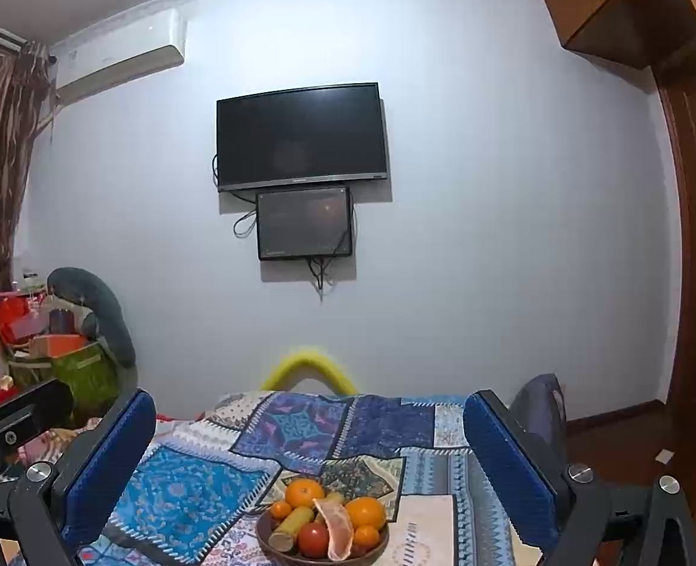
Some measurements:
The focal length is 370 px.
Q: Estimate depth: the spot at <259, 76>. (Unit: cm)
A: Looks like 150.1cm.
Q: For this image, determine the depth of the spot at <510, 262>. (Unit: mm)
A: 1539mm, roughly.
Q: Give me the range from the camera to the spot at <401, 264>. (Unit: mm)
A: Close to 1556mm.
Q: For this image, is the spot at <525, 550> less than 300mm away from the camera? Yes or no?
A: no
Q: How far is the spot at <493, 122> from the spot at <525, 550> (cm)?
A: Approximately 161.6cm.
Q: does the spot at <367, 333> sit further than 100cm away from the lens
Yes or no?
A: yes
